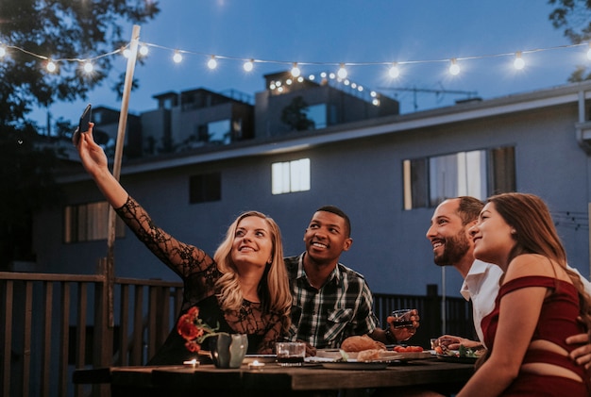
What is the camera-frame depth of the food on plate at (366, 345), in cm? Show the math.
Opposite edges: (340, 348), (384, 345)
Physical size across the line of sight ≈ 18.0 cm
Size in the image = √((384 - 340)² + (348 - 345)²) = 44 px
Focal length ≈ 810 px
Depth = focal length × physical size / size in the image = 810 × 18.0 / 44 = 331.4 cm
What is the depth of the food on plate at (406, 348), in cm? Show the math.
Opposite edges: (393, 349), (423, 349)
Physical size across the line of sight ≈ 12.7 cm
Size in the image = 423 - 393 = 30 px
Depth = focal length × physical size / size in the image = 810 × 12.7 / 30 = 342.9 cm
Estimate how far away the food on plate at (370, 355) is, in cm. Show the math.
Opposite edges: (357, 355), (381, 355)
Physical size across the line of sight ≈ 8.9 cm
Size in the image = 381 - 357 = 24 px
Depth = focal length × physical size / size in the image = 810 × 8.9 / 24 = 300.4 cm
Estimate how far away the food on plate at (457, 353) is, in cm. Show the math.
Opposite edges: (434, 350), (484, 352)
Physical size across the line of sight ≈ 21.1 cm
Size in the image = √((484 - 434)² + (352 - 350)²) = 50 px
Depth = focal length × physical size / size in the image = 810 × 21.1 / 50 = 341.8 cm
